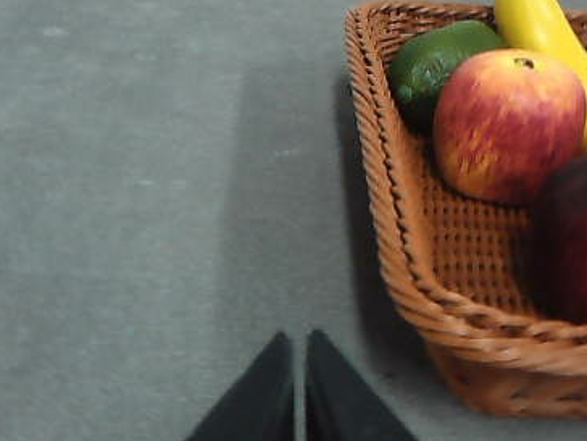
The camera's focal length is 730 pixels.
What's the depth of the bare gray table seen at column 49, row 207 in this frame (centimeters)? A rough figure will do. 35
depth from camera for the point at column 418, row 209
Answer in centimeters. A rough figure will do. 34
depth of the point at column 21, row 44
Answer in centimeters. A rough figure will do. 49
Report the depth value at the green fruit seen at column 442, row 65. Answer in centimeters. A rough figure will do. 38
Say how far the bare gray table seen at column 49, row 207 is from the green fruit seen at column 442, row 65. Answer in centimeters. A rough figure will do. 21
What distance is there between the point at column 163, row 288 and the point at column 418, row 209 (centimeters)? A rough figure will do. 12
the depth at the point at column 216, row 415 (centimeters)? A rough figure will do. 10
